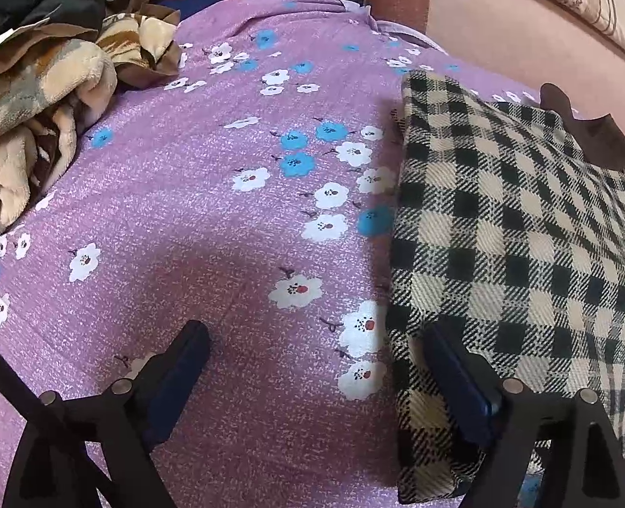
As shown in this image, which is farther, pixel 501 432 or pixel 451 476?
pixel 451 476

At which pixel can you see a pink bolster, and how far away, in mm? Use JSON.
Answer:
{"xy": [528, 44], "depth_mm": 287}

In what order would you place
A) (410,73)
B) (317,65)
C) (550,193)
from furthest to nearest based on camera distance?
(317,65), (410,73), (550,193)

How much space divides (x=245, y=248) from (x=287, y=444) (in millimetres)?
92

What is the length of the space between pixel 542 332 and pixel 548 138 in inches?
8.86

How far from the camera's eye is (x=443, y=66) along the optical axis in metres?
0.295

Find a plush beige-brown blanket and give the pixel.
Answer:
(14, 141)

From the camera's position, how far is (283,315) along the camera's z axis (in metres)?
0.128

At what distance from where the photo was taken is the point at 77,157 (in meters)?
0.181

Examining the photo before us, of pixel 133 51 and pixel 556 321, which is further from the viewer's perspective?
pixel 133 51

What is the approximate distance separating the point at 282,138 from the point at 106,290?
145 millimetres

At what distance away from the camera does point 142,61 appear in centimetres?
20.6

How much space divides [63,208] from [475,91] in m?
0.401

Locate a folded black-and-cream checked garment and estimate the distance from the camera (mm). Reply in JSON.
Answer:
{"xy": [514, 228], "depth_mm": 111}

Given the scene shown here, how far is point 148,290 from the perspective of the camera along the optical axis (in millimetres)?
129

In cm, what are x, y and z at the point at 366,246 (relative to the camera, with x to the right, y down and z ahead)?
(2.7, -0.4, 14.9)

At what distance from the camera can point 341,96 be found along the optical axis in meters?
0.225

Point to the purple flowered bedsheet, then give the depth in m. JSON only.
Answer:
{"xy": [184, 219], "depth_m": 0.151}

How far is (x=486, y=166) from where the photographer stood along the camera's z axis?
0.414 ft

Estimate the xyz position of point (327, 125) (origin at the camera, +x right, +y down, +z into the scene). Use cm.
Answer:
(1.0, -9.2, 20.0)

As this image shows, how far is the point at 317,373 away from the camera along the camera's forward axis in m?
0.115
